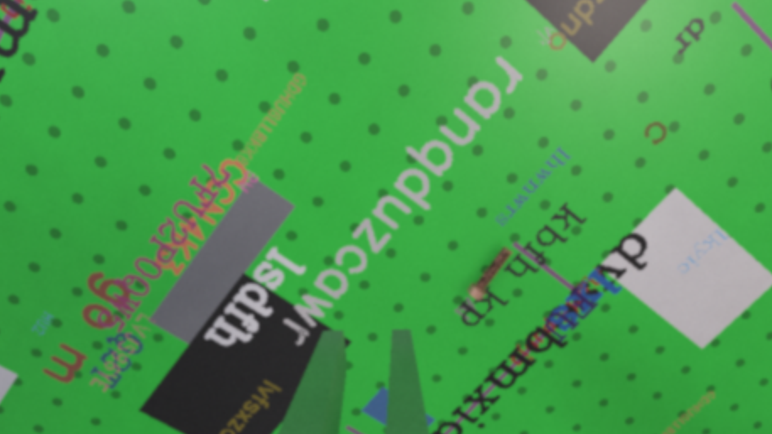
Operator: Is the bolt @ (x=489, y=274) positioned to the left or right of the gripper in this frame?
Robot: right
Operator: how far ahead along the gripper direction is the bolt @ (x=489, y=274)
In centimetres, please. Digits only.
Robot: 11.2
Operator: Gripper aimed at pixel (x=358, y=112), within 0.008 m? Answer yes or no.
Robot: no
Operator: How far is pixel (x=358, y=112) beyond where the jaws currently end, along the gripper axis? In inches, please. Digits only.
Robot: 4.9
